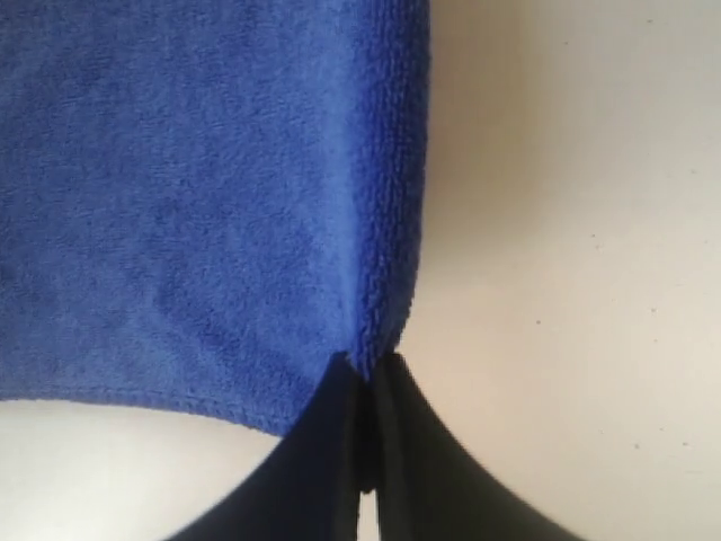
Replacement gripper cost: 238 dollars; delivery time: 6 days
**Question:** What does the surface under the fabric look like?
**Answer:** It is a pale, off-white surface with small dark specks.

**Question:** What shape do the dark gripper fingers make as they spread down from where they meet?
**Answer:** An upside-down V

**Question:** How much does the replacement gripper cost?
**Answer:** 238 dollars

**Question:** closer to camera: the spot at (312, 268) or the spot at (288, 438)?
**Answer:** the spot at (288, 438)

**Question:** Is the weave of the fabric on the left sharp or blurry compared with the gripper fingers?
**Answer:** Sharp

